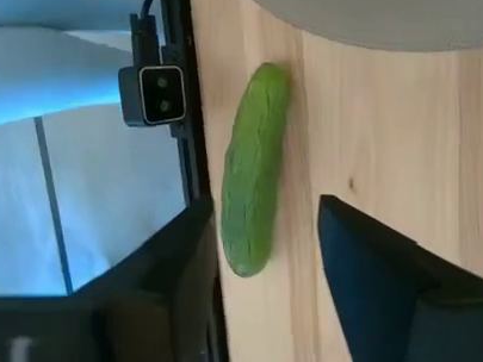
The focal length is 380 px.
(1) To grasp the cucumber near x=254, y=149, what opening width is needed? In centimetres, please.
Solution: 3.9
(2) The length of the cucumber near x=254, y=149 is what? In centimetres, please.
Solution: 16.0
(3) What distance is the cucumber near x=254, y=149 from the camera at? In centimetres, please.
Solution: 26.3
